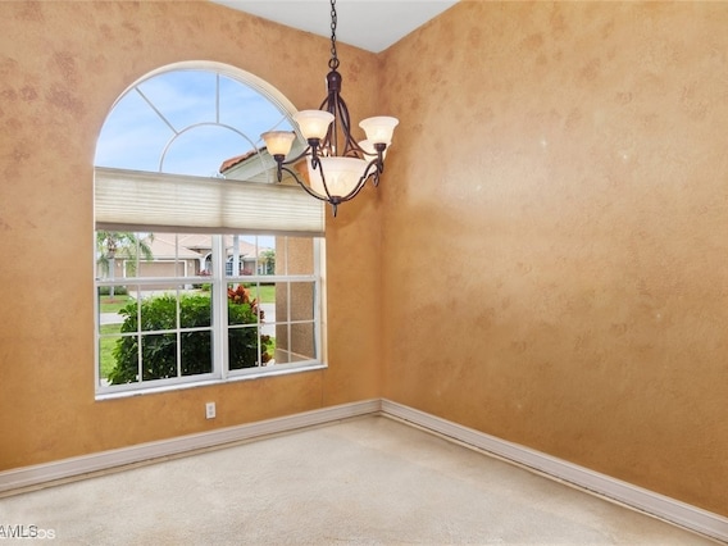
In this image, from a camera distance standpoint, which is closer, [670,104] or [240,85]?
[670,104]

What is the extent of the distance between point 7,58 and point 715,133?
12.7ft

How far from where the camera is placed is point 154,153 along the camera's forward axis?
3.46 m

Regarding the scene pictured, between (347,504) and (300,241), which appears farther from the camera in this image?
(300,241)

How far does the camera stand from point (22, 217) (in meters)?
2.92

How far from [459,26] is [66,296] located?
3.32 m

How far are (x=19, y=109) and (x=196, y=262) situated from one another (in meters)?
1.44

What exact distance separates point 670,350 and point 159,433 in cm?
320

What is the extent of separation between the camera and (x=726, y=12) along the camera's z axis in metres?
2.32

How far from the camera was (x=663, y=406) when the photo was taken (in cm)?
257

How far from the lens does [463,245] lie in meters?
3.67

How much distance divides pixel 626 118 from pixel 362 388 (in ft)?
9.54

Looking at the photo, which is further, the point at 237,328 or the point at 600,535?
the point at 237,328

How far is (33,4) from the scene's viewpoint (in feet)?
9.65

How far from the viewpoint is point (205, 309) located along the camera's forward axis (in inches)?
149

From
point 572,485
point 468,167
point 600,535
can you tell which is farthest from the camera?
point 468,167

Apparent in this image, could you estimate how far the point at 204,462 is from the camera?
3278 millimetres

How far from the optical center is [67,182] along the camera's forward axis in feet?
10.0

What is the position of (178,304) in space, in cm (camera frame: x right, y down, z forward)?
(-137, 23, 360)

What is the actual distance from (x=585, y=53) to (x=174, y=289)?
311 centimetres

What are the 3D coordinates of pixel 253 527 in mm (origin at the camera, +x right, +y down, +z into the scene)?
(-565, 1295, 2488)

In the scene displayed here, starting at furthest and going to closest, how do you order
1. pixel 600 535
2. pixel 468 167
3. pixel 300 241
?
pixel 300 241 → pixel 468 167 → pixel 600 535

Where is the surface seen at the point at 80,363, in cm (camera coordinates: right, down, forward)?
(-181, 58, 311)
